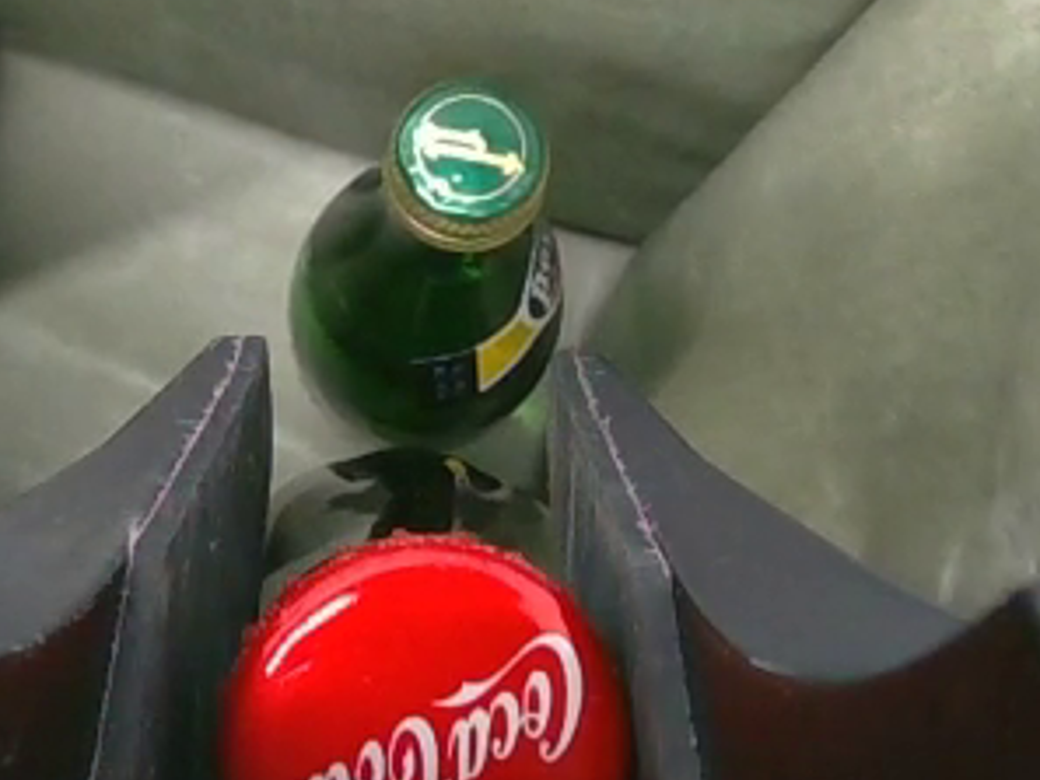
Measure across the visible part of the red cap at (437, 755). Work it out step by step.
Actual size ≈ 2.6 cm
Edges: (222, 755), (628, 755)
Apparent size = 628 - 222 = 406 px
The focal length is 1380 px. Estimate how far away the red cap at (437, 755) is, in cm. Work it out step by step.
Distance = focal length × actual size / apparent size = 1380 × 2.6 / 406 = 8.8 cm
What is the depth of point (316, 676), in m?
0.087
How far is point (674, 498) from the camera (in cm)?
9.9
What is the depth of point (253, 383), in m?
0.134
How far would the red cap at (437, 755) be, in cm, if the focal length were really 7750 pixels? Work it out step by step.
Distance = focal length × actual size / apparent size = 7750 × 2.6 / 406 = 49.6 cm
